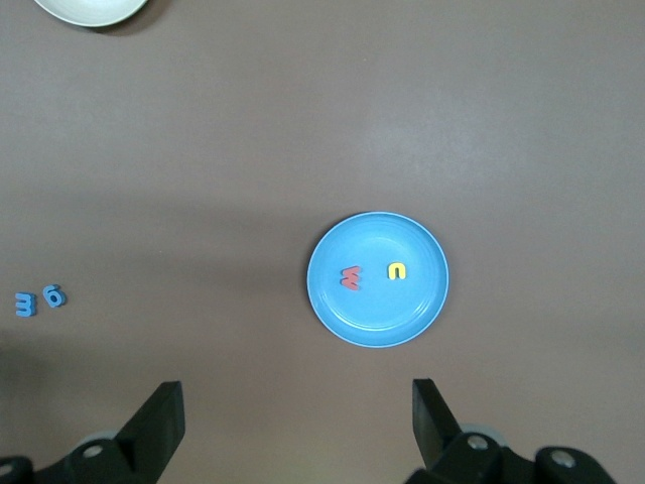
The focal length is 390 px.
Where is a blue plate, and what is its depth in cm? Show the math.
Position in the image: (377, 274)
Edges: (307, 279), (447, 279)
Apparent size = 447 - 307 = 140 px
True size ≈ 19.6 cm
Depth = focal length × true size / apparent size = 390 × 19.6 / 140 = 54.6 cm
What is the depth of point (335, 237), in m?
0.547
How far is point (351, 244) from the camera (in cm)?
55.5
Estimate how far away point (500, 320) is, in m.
0.573
